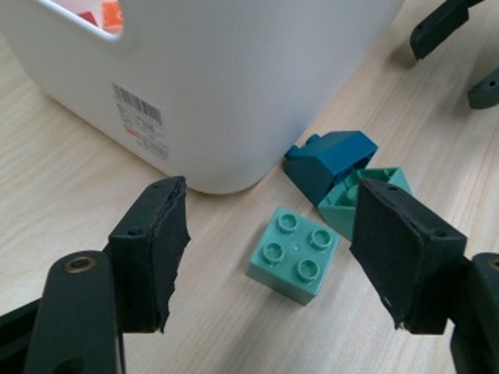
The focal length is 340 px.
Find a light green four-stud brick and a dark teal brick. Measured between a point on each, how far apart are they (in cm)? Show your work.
Light green four-stud brick: pixel (293, 254), depth ≈ 14.7 cm
Dark teal brick: pixel (329, 161), depth ≈ 16.1 cm
Gap across the image ≈ 4.6 cm
Depth gap = 16.1 − 14.7 = 1.4 cm
Total distance = √(gap across the image² + depth gap²) = √(4.6² + 1.4²) = 4.8 cm
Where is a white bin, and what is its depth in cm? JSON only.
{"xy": [240, 86], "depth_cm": 10.8}
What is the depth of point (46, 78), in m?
0.176
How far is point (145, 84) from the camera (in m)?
0.117
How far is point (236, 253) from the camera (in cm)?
16.6
